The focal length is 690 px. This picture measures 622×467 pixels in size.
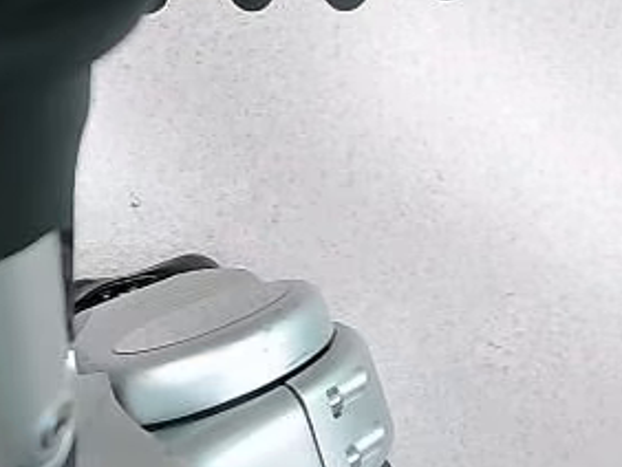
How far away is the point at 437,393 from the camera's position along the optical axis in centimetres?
54.6

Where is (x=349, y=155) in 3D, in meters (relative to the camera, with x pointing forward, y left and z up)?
(0.536, -0.029, 0.061)

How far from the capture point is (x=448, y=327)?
21.51 inches

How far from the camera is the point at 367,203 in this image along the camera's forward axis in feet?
1.764

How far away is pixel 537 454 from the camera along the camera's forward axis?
1.822 feet

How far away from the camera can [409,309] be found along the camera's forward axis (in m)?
0.543

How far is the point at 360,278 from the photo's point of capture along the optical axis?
0.538 metres

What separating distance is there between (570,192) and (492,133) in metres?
0.074

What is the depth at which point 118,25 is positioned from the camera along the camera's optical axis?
0.061m

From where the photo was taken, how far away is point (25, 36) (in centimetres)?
5.3

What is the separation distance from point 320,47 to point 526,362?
0.286 meters

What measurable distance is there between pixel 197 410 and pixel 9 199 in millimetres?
165

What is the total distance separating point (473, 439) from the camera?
1.805 ft

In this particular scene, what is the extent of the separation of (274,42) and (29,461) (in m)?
0.480

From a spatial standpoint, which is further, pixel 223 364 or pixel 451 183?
pixel 451 183

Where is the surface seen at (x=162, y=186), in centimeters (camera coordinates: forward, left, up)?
(51.9, 11.3, 3.6)

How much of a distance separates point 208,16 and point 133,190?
0.482 feet

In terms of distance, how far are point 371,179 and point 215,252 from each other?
132 millimetres

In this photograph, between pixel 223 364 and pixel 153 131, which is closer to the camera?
pixel 223 364

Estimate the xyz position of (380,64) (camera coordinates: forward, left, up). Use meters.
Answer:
(0.537, -0.054, 0.132)
